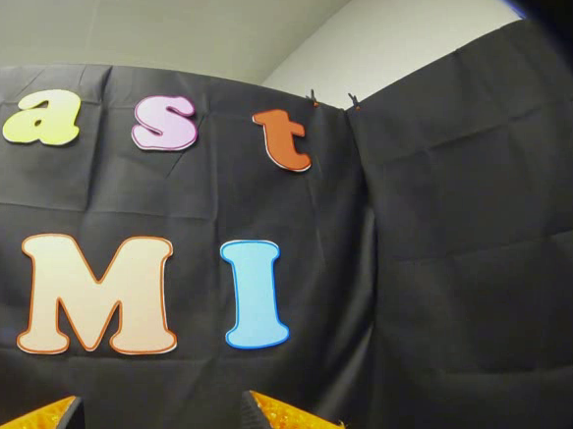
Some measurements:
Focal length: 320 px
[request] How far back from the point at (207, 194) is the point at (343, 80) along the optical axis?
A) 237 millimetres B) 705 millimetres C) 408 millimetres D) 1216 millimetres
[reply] B)
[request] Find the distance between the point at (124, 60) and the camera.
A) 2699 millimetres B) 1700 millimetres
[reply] B)
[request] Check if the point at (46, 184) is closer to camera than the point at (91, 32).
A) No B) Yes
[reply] B)
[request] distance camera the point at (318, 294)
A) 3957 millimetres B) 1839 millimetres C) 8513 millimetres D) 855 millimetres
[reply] D)
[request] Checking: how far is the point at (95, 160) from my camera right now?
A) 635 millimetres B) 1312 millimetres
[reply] A)
